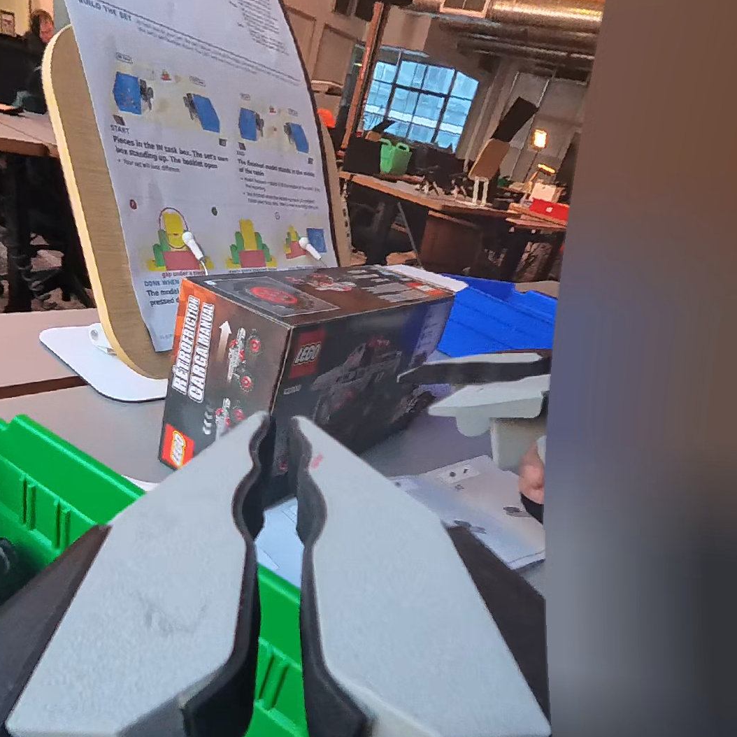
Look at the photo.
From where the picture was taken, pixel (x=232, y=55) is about 53.7cm away.
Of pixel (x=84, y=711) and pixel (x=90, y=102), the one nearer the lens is pixel (x=84, y=711).
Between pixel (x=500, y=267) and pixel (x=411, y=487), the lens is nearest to pixel (x=411, y=487).
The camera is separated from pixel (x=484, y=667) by 6.9cm.
